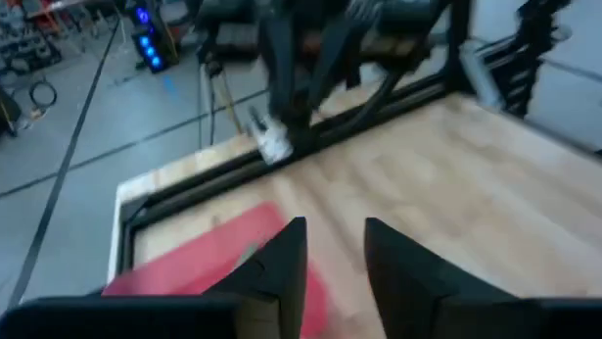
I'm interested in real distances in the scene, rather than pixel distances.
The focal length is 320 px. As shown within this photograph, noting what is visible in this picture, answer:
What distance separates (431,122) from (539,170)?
0.212 meters

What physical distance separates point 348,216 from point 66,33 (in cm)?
540.1

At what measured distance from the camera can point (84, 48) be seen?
494.7 cm

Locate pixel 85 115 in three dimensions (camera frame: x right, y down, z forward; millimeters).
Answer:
(-2268, -572, 3365)

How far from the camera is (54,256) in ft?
6.106

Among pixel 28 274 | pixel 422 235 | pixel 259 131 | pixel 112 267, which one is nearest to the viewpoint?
pixel 422 235

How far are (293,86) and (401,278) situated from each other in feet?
0.629

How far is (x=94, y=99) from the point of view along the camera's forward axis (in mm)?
3665

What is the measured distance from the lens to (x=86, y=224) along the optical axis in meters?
2.015

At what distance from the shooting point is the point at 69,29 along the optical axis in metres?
4.364

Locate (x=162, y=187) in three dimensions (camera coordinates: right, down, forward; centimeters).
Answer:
(-28.1, 3.7, 64.9)

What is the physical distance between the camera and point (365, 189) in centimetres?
54.0

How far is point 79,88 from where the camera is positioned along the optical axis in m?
4.015

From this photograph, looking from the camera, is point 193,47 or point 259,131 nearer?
point 259,131

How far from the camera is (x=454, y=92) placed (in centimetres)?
69.3

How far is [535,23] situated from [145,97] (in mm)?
3476

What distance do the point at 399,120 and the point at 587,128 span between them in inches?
64.24

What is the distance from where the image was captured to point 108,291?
1.397ft

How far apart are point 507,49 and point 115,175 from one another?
2496 millimetres

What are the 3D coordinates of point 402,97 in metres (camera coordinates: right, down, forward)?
(0.228, -0.161, 0.706)

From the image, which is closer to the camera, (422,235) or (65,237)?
(422,235)

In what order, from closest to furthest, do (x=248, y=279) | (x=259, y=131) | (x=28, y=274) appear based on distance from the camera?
(x=248, y=279)
(x=259, y=131)
(x=28, y=274)
